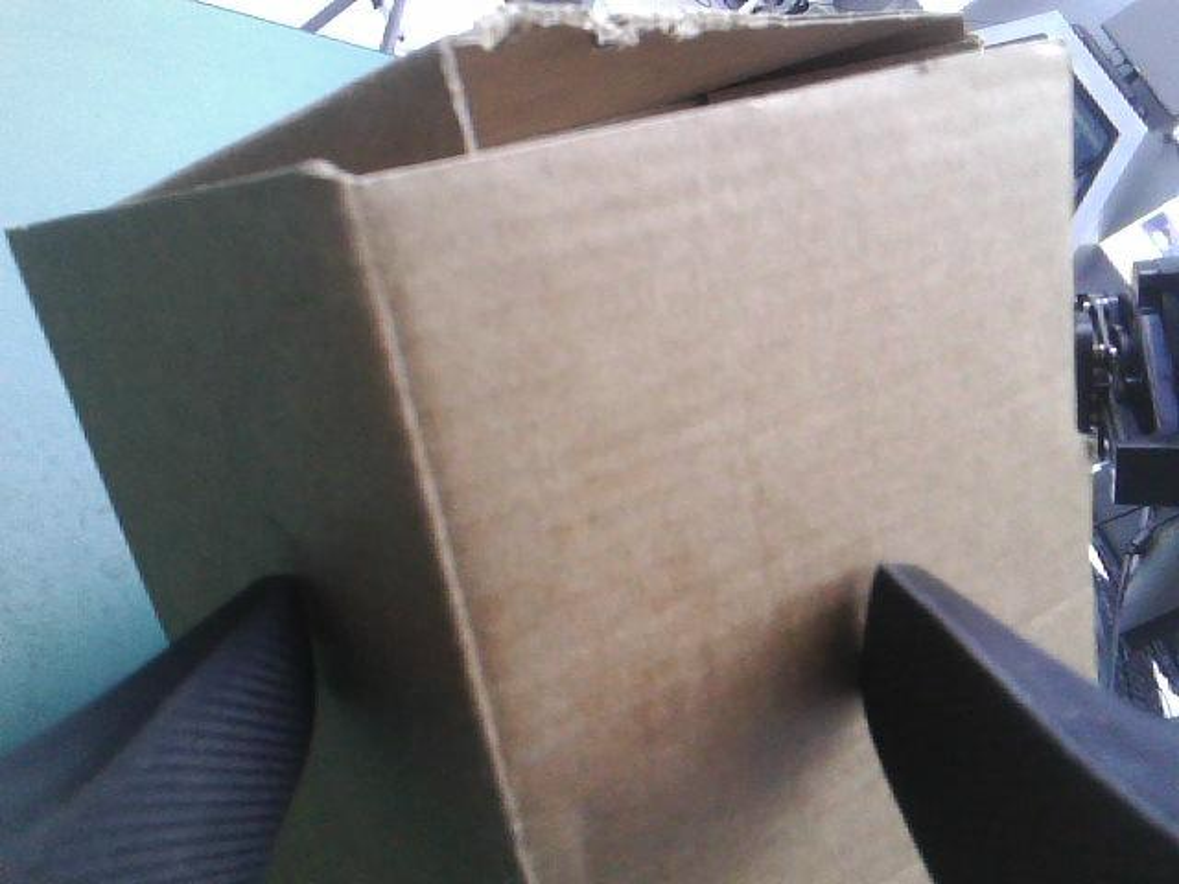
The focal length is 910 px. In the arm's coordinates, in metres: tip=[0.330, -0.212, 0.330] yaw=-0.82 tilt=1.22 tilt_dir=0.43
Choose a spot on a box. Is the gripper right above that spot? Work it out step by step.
Box: pixel (592, 404)
Spot straight below the gripper: (594, 635)
Error right in the image ~ -0.024 m
Error up in the image ~ 0.007 m
Image right, in the arm's axes = (cos(yaw), sin(yaw)) = (cos(-0.82), sin(-0.82)) = (0.682, -0.731)
Image up, in the arm's axes = (-sin(yaw), cos(yaw)) = (0.731, 0.682)
Move = error right * image right + error up * image up = -0.024 * (0.682, -0.731) + 0.007 * (0.731, 0.682) = (-0.011, 0.022) m
Target = tip + move = (0.330, -0.212) + (-0.011, 0.022) = (0.319, -0.190) m
Distance to move = sqrt((-0.011)**2 + 0.022**2) = 0.025 m
Lined up (within 0.02 m)? 0.025 >= 0.02, so no
